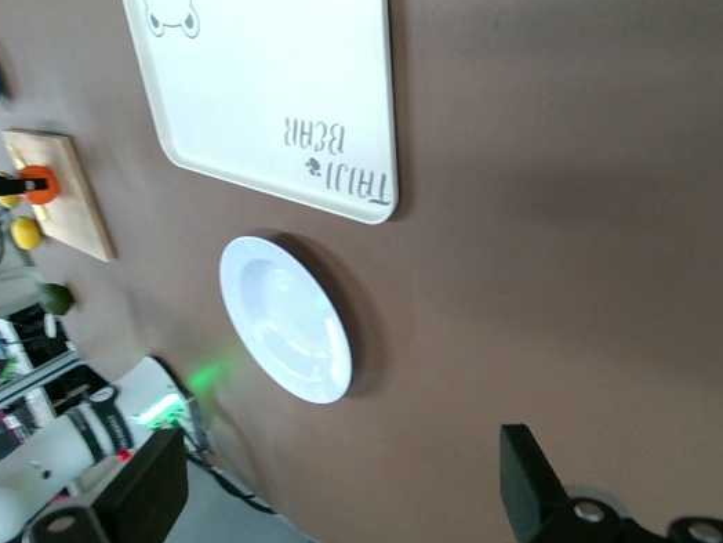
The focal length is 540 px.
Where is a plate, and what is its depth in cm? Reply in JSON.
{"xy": [286, 319], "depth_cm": 65.8}
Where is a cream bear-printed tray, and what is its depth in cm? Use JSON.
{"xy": [255, 2], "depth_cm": 48.1}
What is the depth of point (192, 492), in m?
1.11
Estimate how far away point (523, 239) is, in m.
0.40
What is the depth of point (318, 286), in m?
0.55
